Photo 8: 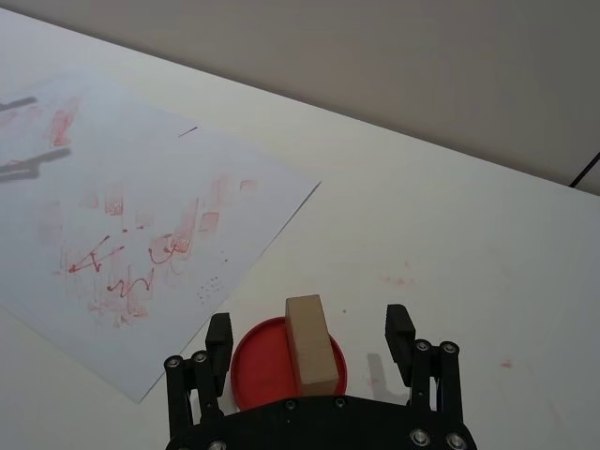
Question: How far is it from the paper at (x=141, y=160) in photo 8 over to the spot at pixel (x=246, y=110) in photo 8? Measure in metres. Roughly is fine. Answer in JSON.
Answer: {"estimate_m": 0.12}

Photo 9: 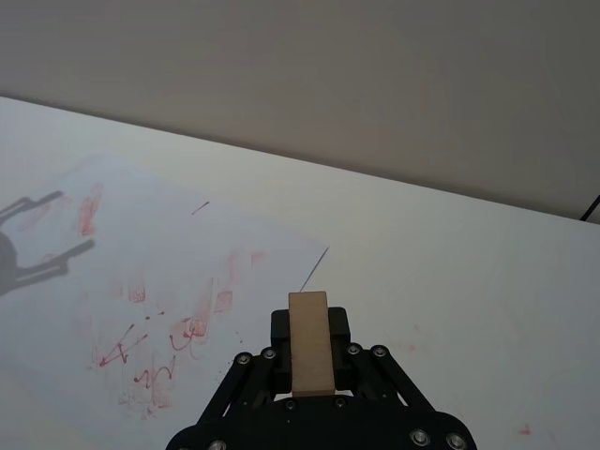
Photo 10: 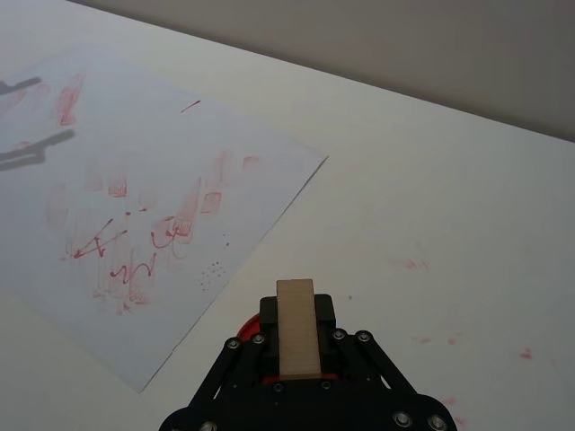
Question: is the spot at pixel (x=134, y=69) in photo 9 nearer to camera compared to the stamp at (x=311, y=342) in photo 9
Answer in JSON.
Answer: {"estimate": false}

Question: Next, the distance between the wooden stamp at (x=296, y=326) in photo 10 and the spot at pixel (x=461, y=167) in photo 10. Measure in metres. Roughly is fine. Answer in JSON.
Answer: {"estimate_m": 0.22}

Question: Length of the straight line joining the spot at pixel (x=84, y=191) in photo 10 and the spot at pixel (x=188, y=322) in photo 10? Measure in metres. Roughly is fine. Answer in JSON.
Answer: {"estimate_m": 0.13}

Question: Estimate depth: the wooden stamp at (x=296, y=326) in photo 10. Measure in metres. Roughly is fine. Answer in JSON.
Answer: {"estimate_m": 0.15}

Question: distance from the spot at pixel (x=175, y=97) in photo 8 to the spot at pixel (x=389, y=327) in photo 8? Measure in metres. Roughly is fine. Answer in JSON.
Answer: {"estimate_m": 0.31}

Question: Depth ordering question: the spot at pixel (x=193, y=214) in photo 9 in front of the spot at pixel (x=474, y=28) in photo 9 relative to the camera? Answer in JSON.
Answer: {"estimate": false}

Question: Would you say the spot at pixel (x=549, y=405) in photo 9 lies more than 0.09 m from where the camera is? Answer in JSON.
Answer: {"estimate": true}

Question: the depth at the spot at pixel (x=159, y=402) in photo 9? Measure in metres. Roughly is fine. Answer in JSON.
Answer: {"estimate_m": 0.24}

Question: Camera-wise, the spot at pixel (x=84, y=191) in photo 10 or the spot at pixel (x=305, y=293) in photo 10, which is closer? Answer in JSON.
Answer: {"estimate": "spot at pixel (x=305, y=293) in photo 10"}

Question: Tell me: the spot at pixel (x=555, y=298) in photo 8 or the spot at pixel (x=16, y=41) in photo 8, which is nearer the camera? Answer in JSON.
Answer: {"estimate": "spot at pixel (x=555, y=298) in photo 8"}

